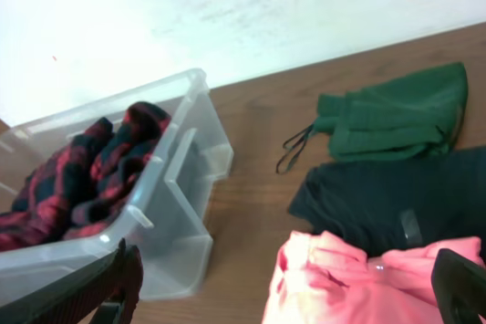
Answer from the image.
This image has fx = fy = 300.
Side of the green garment near (x=393, y=121) with respect to the end effector: left or right? right
Is the container near (x=158, y=224) within a radius of 10 cm around the gripper fingertips? Return a boolean. false
sideways and vertical correction to aim the gripper at the pink garment near (x=335, y=290) (centimeters)? Just the number. Use signs: + is right and up. [+3.7, -11.4]
